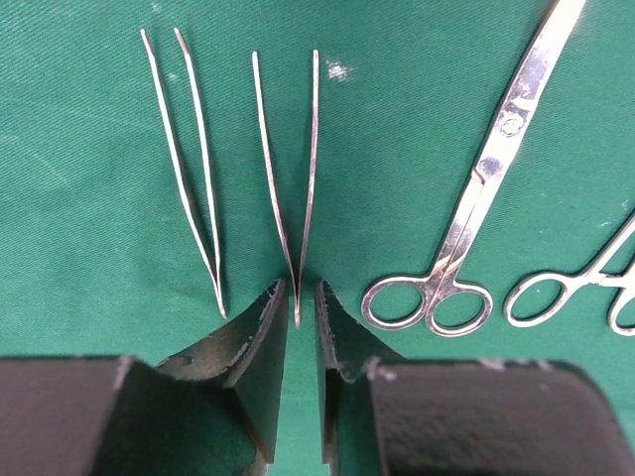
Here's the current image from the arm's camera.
Camera-to-scissors located at (486,178) range?
a: 125 mm
b: 41 mm
c: 72 mm
a
At what distance from the camera does point (272,368) appear?
a: 213 mm
b: 103 mm
c: 50 mm
b
Need to know if point (336,331) is further from the camera than point (602,254).
a: No
b: Yes
a
Need to know how much deeper point (85,324) is than point (391,242). Roughly is fine.
21 mm
From this vantage point, how far off is point (101,184)?
a: 76 mm
b: 46 mm
c: 28 mm
d: 125 mm
d
How far is point (322,91) to point (85,324)?
a: 205 mm
b: 133 mm
b
Where along the depth axis is point (322,91), counting from the camera?
a: 68 mm
b: 178 mm
c: 110 mm
c
